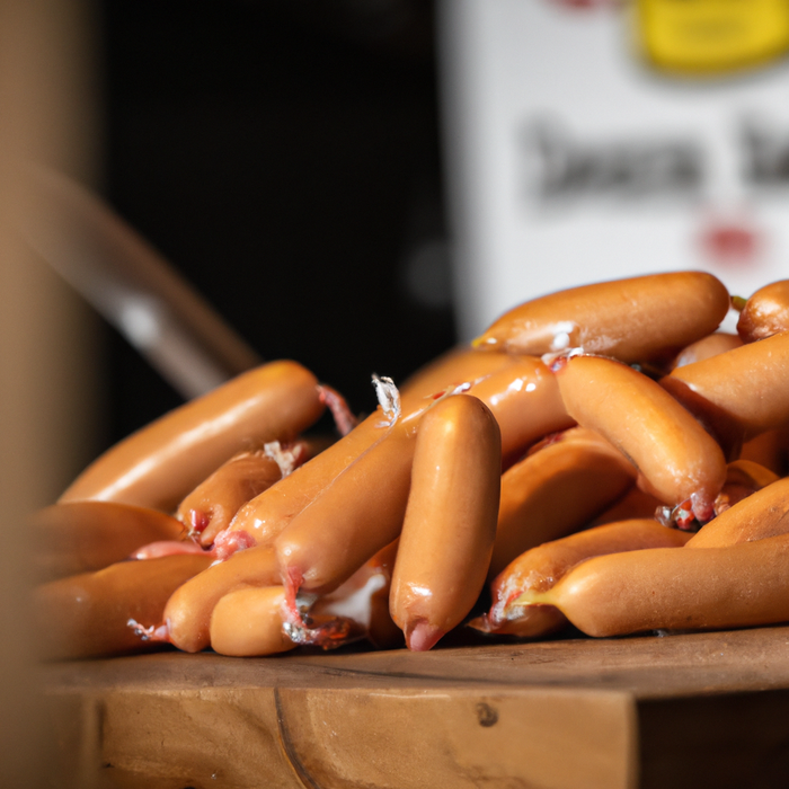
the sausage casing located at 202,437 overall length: 10.8 cm
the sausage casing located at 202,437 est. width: 2.7 cm
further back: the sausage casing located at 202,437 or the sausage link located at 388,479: the sausage casing
